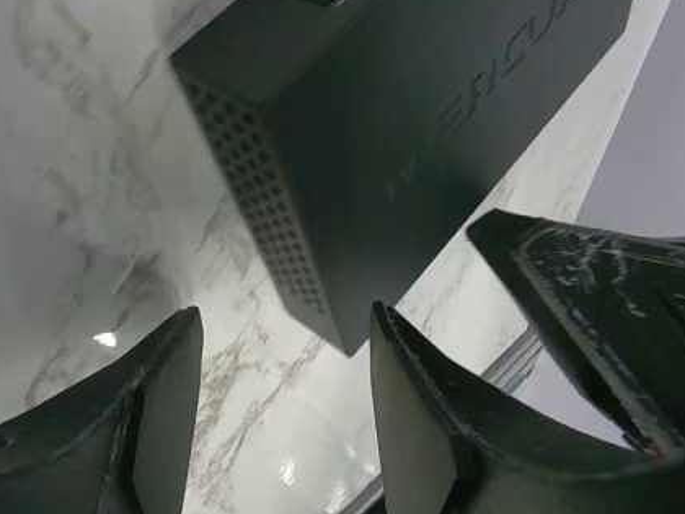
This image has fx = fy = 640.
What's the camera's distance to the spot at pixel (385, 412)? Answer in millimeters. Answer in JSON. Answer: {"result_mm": 132}
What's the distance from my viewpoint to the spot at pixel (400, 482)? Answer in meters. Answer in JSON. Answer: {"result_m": 0.114}
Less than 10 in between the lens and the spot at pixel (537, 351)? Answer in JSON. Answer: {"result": false}
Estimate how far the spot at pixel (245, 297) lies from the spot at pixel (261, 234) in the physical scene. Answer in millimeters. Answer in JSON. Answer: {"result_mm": 28}
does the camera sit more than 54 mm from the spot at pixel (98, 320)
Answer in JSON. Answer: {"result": true}
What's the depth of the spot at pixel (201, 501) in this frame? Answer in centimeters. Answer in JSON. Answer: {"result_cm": 21.2}
